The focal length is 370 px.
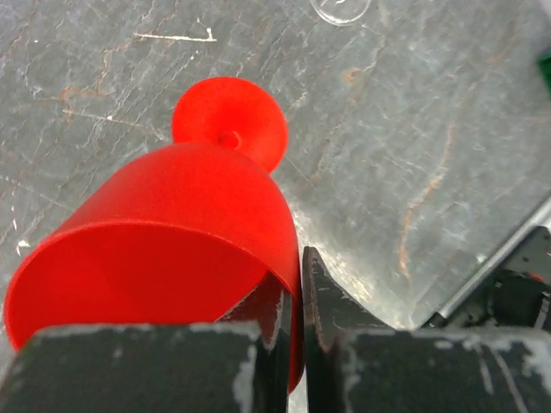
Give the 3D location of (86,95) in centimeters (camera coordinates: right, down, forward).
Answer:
(-15.9, -9.4, 32.9)

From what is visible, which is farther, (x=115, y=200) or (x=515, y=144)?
(x=515, y=144)

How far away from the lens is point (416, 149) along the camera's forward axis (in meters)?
0.395

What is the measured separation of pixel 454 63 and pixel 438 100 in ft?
0.152

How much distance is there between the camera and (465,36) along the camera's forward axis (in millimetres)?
399

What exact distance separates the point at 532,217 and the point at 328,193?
0.269 meters

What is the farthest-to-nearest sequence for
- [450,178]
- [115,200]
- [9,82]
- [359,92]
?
[450,178]
[359,92]
[9,82]
[115,200]

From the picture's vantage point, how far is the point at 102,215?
98mm

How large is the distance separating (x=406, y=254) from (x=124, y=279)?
1.071ft

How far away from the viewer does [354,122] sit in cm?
37.9

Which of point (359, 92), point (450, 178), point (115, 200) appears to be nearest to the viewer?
point (115, 200)

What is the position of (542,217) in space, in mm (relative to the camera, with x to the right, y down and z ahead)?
(333, 13, 436)

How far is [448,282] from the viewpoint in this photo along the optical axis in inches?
16.32

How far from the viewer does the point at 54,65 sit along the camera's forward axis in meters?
0.323

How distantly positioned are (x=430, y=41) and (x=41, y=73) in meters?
0.372

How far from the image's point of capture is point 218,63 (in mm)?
348

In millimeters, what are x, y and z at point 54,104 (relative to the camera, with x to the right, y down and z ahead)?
(-182, -85, 325)

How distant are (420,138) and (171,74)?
0.260 meters

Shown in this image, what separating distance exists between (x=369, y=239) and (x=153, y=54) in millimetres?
273

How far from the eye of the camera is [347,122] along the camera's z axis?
37.7cm

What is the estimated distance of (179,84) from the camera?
343mm

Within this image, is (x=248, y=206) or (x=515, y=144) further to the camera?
(x=515, y=144)

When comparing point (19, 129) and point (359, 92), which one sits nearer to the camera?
point (19, 129)
